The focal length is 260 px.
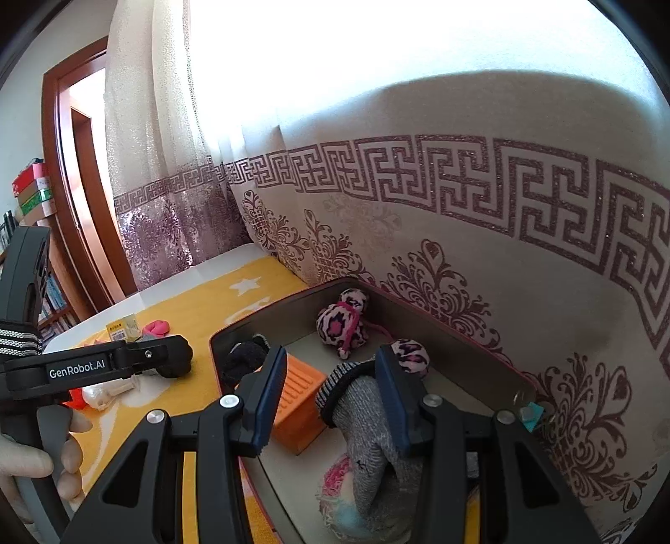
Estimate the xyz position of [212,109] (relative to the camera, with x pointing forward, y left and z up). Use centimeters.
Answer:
(47.9, 29.0, 43.9)

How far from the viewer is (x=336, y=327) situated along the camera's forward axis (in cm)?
25.9

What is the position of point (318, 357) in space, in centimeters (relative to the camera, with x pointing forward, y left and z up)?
(27.5, 1.3, -7.8)

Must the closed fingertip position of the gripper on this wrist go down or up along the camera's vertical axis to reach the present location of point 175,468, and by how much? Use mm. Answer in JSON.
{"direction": "down", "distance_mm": 22}

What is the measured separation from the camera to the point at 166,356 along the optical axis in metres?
0.240

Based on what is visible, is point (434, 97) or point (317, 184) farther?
point (317, 184)

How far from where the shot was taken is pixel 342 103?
15.9 cm

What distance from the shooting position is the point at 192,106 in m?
0.456

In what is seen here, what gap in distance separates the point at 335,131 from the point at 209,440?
21.2 centimetres

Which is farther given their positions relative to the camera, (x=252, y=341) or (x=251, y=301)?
(x=251, y=301)

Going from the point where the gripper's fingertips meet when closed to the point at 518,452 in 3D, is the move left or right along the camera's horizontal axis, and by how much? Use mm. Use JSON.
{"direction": "right", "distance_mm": 57}

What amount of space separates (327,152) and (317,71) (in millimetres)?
78

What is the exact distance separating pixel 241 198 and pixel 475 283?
505mm

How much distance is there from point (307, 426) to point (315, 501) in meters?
0.062

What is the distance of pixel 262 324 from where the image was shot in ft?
0.897

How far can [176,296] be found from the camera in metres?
0.485

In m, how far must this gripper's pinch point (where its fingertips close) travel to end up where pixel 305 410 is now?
0.066

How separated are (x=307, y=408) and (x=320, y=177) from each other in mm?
200

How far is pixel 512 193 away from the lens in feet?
0.313

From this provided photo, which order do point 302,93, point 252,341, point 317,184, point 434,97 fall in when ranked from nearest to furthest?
point 434,97 → point 302,93 → point 317,184 → point 252,341

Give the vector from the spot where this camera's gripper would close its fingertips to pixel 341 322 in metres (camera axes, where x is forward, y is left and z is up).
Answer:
(0.130, -0.011, 0.000)

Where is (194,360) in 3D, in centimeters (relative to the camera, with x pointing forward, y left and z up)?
(29.8, 17.9, -9.9)

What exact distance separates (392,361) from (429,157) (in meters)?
0.117

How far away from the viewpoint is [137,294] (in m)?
0.562

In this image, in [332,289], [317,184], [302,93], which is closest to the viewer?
[302,93]

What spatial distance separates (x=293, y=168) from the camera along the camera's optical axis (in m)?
0.250

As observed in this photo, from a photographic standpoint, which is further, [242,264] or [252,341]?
[242,264]
